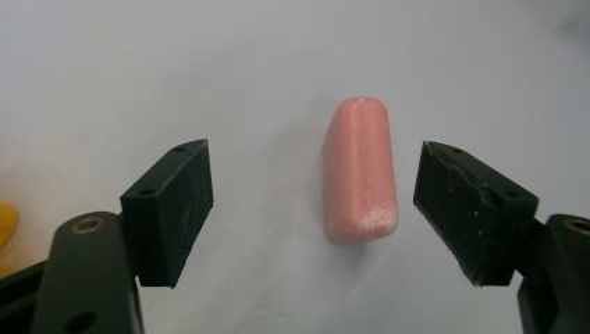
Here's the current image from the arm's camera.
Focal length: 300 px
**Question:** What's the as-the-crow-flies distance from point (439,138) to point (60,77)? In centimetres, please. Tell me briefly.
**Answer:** approx 28.2 cm

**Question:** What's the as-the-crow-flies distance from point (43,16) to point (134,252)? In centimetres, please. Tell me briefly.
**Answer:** approx 26.4 cm

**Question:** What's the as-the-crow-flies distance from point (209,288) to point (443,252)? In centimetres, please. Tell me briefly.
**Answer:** approx 15.0 cm

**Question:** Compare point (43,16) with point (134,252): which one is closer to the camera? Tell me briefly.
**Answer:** Closer: point (134,252)

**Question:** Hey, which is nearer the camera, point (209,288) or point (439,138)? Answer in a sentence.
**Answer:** It looks like point (209,288) is nearer.

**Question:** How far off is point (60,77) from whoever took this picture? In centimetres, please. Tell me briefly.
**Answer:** 21.8 cm or so.

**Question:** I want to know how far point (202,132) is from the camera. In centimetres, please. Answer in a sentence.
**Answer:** That's 21.2 cm.

